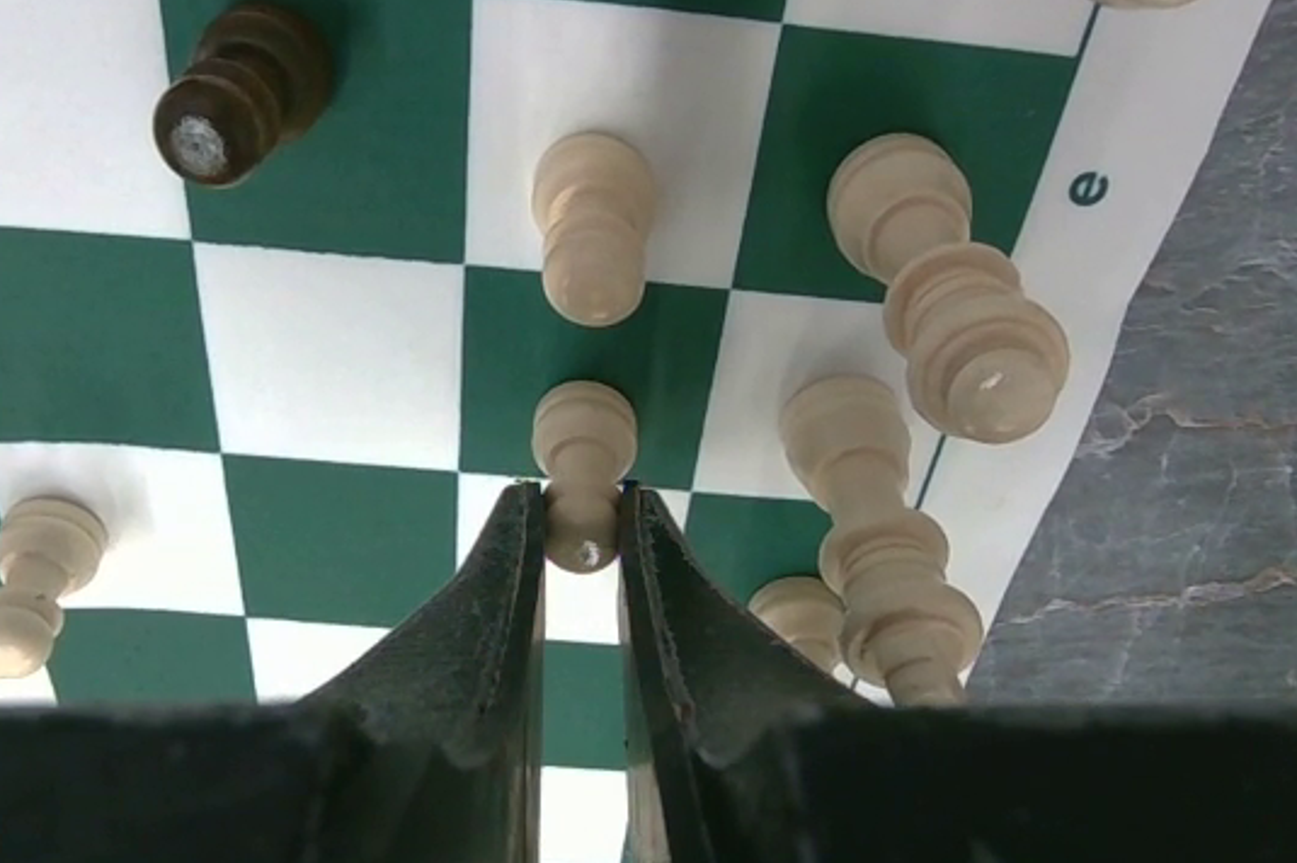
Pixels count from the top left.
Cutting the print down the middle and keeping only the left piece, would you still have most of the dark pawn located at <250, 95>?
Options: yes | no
yes
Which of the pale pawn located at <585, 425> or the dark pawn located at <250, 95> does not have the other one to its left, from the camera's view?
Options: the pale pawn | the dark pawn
the dark pawn
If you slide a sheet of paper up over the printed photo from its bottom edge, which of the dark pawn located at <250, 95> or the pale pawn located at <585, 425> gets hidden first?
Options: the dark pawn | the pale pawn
the pale pawn
